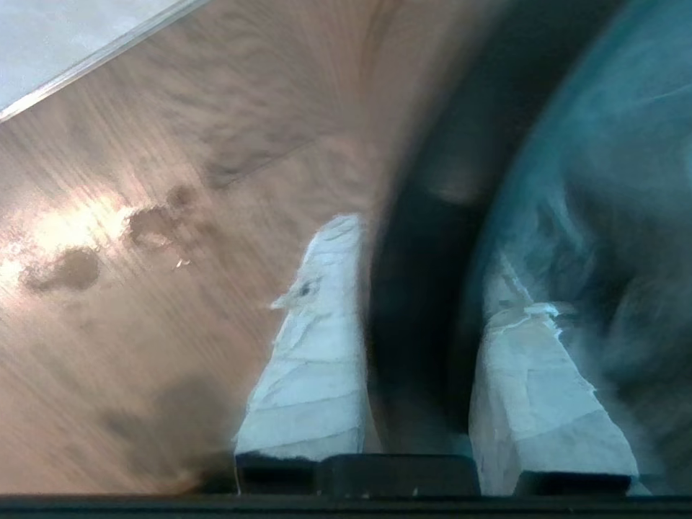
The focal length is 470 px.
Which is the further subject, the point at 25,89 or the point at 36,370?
the point at 36,370

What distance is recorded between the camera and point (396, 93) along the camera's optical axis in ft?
1.256

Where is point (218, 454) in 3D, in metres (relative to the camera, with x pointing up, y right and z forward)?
(-0.238, -0.155, 0.572)

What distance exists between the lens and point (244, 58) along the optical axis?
37.2 centimetres

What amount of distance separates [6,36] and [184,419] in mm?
406

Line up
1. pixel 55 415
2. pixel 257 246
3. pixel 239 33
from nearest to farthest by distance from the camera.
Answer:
1. pixel 239 33
2. pixel 257 246
3. pixel 55 415

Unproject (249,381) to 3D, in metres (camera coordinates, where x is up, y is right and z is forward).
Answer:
(-0.135, -0.107, 0.519)

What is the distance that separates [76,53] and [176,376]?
12.79 inches

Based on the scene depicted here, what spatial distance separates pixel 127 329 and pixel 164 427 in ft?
0.461

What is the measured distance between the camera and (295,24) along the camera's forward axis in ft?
1.184

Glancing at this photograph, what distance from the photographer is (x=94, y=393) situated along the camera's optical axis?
0.530 m

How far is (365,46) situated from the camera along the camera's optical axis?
0.366m

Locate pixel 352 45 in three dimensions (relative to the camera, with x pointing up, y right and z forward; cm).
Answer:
(16.9, 0.6, 36.6)

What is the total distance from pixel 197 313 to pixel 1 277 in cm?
18.8

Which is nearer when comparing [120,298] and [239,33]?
[239,33]

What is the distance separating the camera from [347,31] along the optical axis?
1.188 ft

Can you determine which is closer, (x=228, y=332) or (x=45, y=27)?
(x=45, y=27)

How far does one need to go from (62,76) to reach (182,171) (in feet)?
0.376

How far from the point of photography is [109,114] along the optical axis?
0.393m

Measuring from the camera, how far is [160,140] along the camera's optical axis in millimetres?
402

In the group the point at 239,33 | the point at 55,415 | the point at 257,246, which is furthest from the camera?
the point at 55,415

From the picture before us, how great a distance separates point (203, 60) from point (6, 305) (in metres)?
0.324

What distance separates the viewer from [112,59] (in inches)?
14.75
